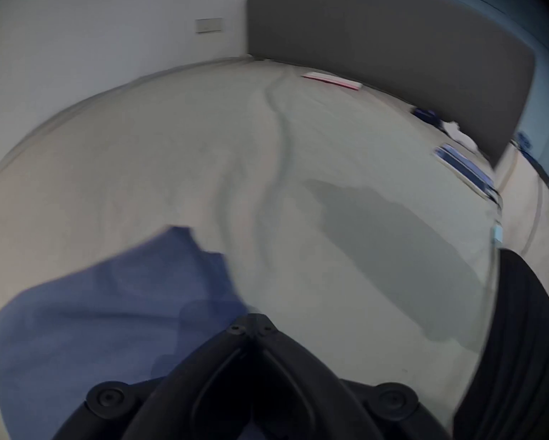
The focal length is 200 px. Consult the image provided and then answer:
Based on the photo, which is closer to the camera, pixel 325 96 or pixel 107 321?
pixel 107 321

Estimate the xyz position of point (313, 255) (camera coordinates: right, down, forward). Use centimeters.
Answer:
(3.2, 2.9, 16.5)

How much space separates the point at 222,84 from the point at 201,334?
628mm

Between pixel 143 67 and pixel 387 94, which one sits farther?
pixel 143 67

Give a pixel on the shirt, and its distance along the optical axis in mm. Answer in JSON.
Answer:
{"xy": [104, 316], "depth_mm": 108}

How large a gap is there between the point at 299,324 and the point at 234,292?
0.051 meters

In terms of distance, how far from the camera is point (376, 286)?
0.150 metres

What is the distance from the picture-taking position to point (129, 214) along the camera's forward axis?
176 millimetres

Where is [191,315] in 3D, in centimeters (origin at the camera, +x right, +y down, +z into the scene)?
(-5.7, 6.7, 12.3)

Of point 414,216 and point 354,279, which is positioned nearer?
point 354,279

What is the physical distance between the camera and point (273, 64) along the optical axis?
81.1 cm

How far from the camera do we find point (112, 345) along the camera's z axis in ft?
0.317

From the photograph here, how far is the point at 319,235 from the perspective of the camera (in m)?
0.178

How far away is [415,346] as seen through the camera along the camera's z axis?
0.117 metres

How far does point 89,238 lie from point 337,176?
0.958 feet

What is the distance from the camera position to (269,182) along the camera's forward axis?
219 mm

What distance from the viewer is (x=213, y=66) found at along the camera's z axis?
30.63 inches

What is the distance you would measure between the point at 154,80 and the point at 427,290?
1091mm

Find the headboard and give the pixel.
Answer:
(392, 55)
